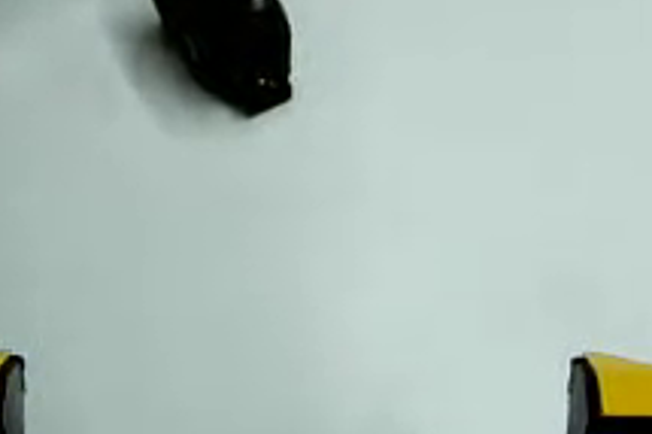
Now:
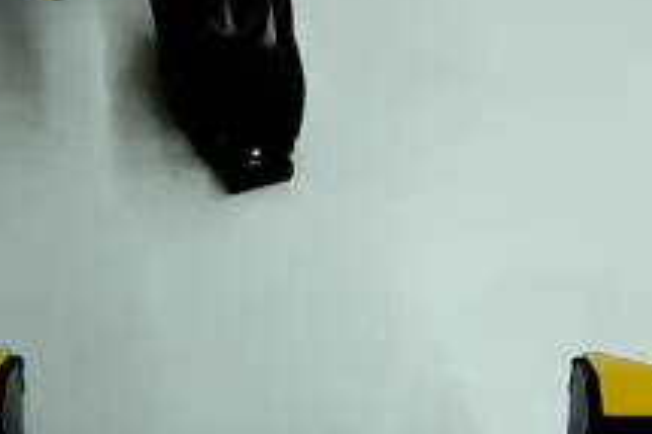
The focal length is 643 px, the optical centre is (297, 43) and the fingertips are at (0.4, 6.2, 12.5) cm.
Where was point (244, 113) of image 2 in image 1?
[249, 53]
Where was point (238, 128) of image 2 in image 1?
[246, 67]
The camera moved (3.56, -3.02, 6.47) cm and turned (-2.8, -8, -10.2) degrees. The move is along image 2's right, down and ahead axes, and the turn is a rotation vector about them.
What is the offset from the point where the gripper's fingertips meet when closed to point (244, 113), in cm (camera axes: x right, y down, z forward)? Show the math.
In image 1: (249, 53)
Lens distortion: small
With the camera's turn undone = (249, 53) rotated by (2.8, 8, 10.2) degrees = (340, 21)
Disparity in x = 340 − 244 = 96 px
Pixels from centre = 340 − 297 = 43 px
Depth = (focal length × move right − pixels from centre × move ahead) / disparity = (643 × 3.56 − 43 × 6.47) / 96 = (2289.08 − 278.21) / 96 = 2010.87 / 96 = 20.9 cm
Right of the camera = (x − centre x) × depth / focal length = (244 − 297) × 20.9 / 643 = -1.7 cm
Down from the camera = (y − centre y) × depth / focal length = (113 − 43) × 20.9 / 643 = 2.3 cm
From the fingertips = (right, down, depth) − fingertips = (-1.7, 2.3, 20.9) − (0.4, 6.2, 12.5) = (-2.1, -3.9, 8.4) cm
Between the fingers? no
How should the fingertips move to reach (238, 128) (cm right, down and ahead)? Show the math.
In image 1: (246, 67)
Lens distortion: small
With the camera's turn undone = (246, 67) rotated by (2.8, 8, 10.2) degrees = (335, 34)
Disparity in x = 335 − 238 = 97 px
Pixels from centre = 335 − 297 = 38 px
Depth = (focal length × move right − pixels from centre × move ahead) / disparity = (643 × 3.56 − 38 × 6.47) / 97 = (2289.08 − 245.86) / 97 = 2043.22 / 97 = 21.1 cm
Right of the camera = (x − centre x) × depth / focal length = (238 − 297) × 21.1 / 643 = -1.9 cm
Down from the camera = (y − centre y) × depth / focal length = (128 − 43) × 21.1 / 643 = 2.8 cm
From the fingertips = (right, down, depth) − fingertips = (-1.9, 2.8, 21.1) − (0.4, 6.2, 12.5) = (-2.3, -3.4, 8.6) cm
Between the fingers? no
